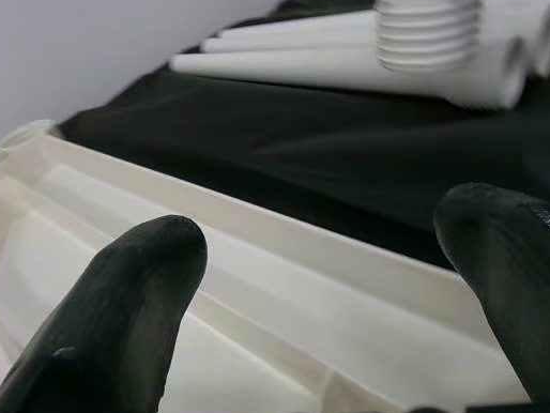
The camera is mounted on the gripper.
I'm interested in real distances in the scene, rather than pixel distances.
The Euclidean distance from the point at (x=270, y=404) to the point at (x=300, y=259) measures 0.068 metres.
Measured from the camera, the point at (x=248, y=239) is 0.232 metres away.
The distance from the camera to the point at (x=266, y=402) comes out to 0.158 metres.
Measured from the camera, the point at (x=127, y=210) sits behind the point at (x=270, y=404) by 0.137 metres.
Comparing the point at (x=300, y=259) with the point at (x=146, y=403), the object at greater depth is the point at (x=300, y=259).
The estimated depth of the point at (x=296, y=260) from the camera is 0.206 metres.
